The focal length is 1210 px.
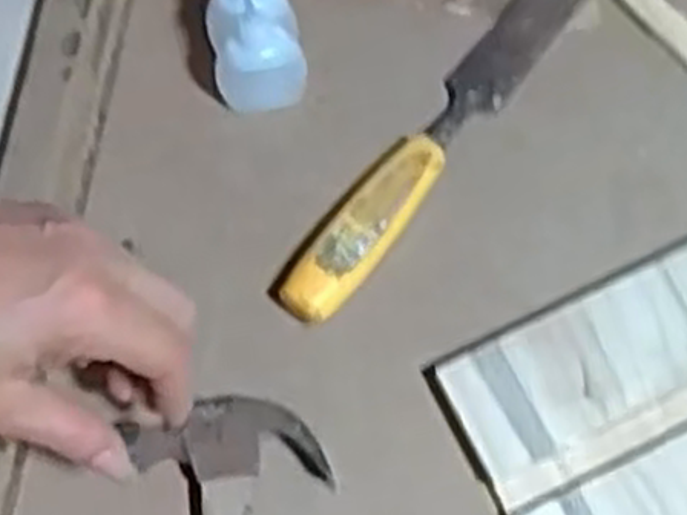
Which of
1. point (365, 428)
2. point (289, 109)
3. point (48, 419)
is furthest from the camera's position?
point (289, 109)

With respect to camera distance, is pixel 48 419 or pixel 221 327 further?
pixel 221 327

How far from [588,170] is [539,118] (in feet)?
0.13

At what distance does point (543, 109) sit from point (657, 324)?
0.432 feet

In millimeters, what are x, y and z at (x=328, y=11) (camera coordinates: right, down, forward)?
(-8, -136, 670)

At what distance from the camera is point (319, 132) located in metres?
0.63

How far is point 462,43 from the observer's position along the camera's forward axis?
2.132ft

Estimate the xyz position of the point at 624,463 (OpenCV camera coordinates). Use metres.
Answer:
(0.132, 0.096, 0.557)

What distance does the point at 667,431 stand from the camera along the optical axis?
56.3 centimetres

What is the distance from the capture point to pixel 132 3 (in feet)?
2.23

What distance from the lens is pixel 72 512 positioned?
571 millimetres

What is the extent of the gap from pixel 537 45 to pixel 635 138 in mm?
74

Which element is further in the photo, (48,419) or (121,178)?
(121,178)

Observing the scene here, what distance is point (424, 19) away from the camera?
659 mm

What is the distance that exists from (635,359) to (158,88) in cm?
28.9

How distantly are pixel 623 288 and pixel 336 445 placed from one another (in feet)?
0.52

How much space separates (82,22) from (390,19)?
16.6 centimetres

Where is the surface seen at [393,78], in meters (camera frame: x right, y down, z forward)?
(0.027, -0.095, 0.640)

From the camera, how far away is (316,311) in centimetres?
58.4

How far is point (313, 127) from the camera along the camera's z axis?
633mm

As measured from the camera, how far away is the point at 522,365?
1.885 ft

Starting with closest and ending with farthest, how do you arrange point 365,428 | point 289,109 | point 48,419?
1. point 48,419
2. point 365,428
3. point 289,109
